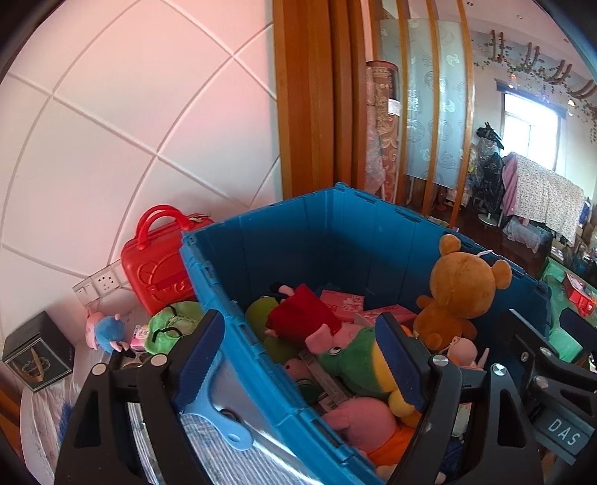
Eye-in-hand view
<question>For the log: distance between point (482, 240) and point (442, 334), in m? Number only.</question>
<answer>2.932</answer>
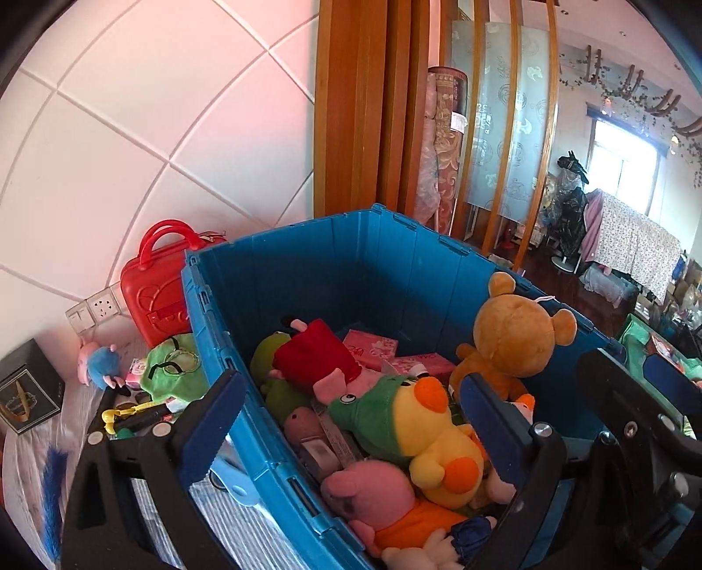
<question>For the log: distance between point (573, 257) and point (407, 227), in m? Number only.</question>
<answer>3.499</answer>
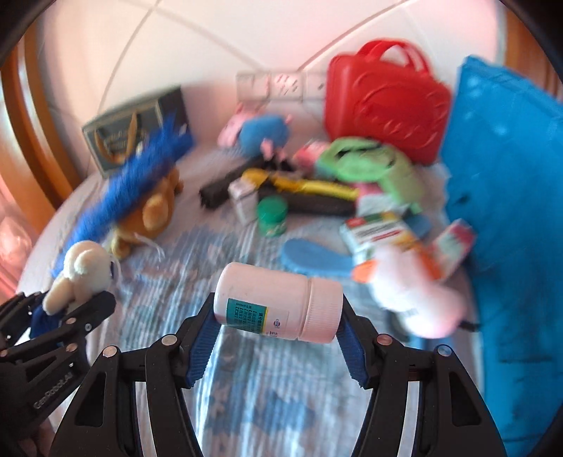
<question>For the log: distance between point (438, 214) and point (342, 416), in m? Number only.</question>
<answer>0.371</answer>
